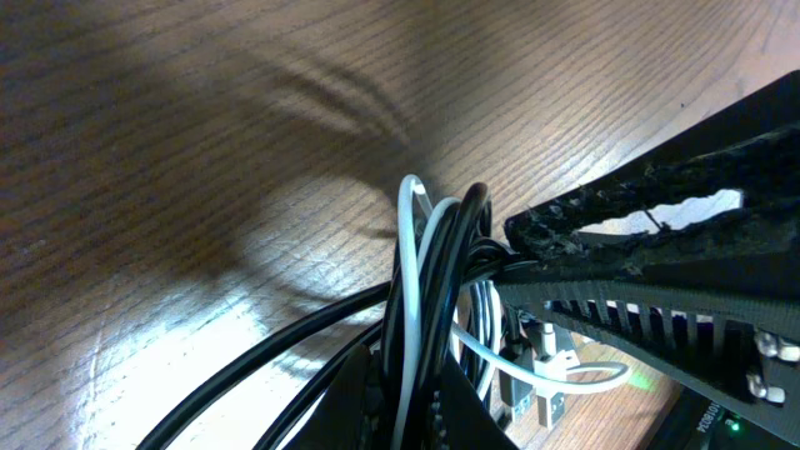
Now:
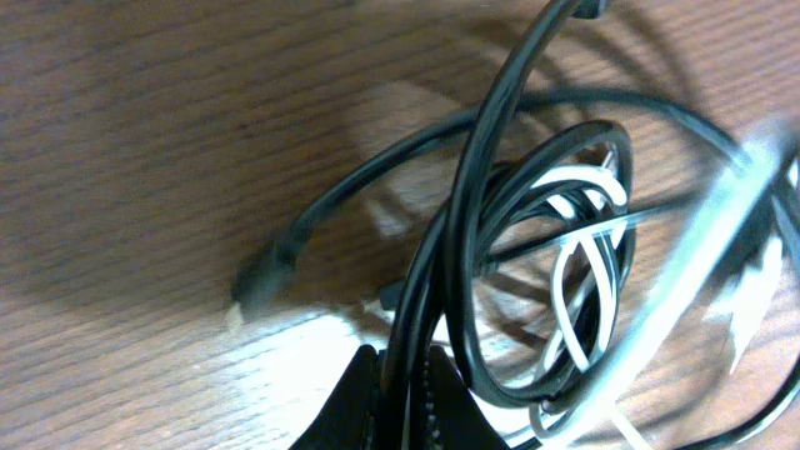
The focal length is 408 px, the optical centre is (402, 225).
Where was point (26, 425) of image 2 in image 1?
out of view
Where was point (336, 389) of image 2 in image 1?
on the gripper
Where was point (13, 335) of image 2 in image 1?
out of view
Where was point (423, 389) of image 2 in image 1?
on the gripper
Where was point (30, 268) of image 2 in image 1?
out of view
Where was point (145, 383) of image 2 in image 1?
out of view
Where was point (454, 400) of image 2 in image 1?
on the gripper
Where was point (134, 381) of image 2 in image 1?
out of view
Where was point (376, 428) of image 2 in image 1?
on the gripper
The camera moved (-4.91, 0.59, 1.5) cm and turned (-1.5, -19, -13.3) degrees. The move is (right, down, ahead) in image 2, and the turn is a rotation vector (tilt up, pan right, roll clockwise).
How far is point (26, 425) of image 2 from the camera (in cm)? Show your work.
Same point in image 1: out of view, so can't triangulate
Depth ≈ 10.1 cm
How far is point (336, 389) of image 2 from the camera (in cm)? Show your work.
Same point in image 1: it moves with the camera, so can't triangulate
Depth ≈ 7.2 cm
